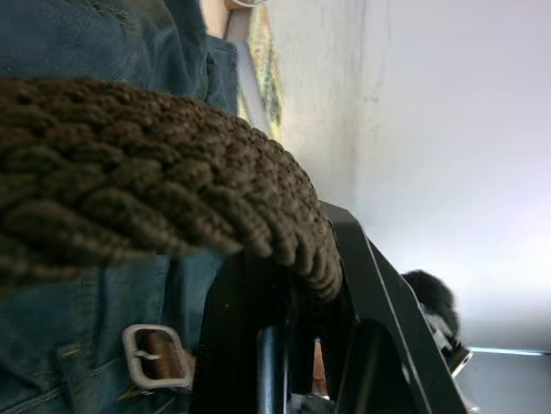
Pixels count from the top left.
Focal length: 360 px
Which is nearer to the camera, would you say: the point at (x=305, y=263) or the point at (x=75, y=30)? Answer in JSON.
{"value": "point at (x=305, y=263)"}
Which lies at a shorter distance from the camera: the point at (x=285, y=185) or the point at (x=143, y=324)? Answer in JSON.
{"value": "point at (x=285, y=185)"}
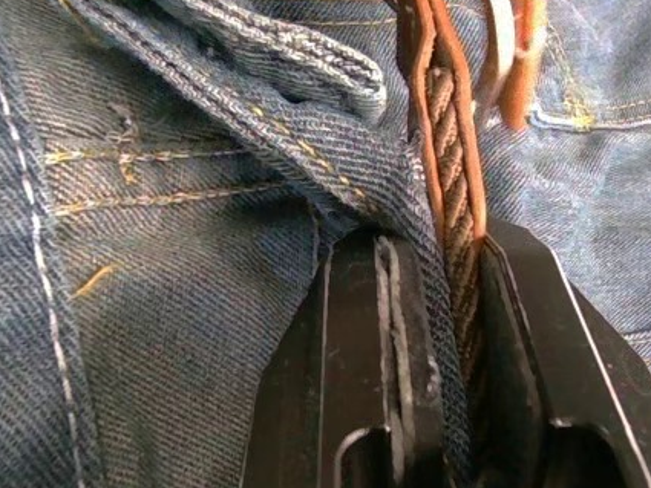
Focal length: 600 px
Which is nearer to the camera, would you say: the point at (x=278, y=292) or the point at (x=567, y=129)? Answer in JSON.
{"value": "point at (x=278, y=292)"}
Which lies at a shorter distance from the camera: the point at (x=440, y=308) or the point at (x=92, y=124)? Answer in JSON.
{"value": "point at (x=440, y=308)"}
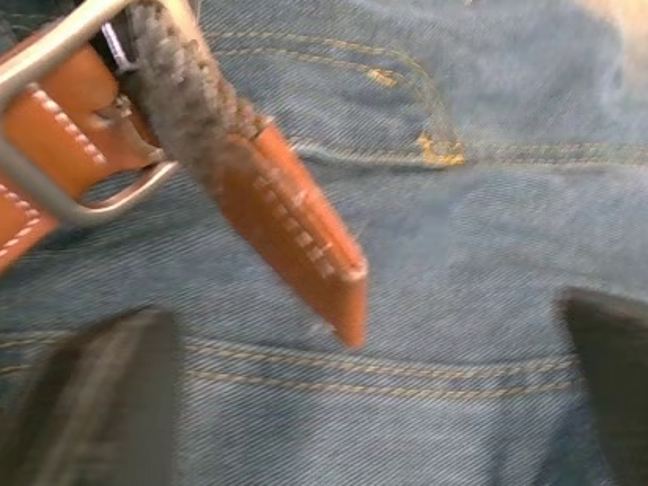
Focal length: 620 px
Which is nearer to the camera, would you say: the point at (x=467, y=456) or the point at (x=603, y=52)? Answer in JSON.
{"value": "point at (x=467, y=456)"}
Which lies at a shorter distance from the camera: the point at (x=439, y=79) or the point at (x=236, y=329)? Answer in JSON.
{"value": "point at (x=236, y=329)"}
